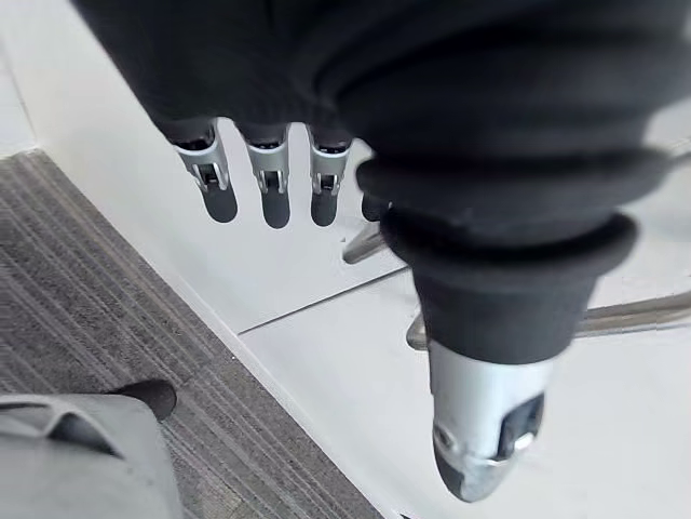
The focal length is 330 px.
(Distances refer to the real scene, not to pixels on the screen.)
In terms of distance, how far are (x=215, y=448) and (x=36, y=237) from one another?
0.427m

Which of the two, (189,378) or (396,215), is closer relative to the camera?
(396,215)

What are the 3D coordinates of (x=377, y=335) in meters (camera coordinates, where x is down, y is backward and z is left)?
(0.059, -0.290, -0.020)

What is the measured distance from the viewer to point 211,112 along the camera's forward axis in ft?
0.226

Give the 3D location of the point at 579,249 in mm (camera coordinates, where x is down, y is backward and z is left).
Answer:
(-3, -52, -36)

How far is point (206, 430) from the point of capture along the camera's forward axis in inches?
21.33

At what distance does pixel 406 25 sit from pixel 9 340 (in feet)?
2.102

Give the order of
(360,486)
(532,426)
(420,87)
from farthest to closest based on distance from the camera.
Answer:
(360,486), (532,426), (420,87)

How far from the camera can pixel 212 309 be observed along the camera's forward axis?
0.569 metres

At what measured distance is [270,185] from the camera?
0.517ft

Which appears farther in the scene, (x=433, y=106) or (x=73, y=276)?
(x=73, y=276)

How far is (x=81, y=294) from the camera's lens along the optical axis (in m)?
0.499

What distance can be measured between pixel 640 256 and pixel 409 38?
134 mm

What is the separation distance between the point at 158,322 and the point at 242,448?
0.843ft

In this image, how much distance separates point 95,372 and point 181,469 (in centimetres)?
19.9

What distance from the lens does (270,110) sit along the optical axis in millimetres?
65

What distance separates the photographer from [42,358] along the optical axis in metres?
0.458

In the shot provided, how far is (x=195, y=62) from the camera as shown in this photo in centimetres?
5.7

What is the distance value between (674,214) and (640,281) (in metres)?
0.031

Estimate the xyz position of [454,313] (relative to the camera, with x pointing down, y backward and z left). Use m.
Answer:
(0.008, -0.061, -0.019)

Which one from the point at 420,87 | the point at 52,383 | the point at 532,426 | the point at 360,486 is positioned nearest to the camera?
the point at 420,87

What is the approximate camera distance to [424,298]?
66 mm

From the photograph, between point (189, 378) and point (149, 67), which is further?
point (189, 378)
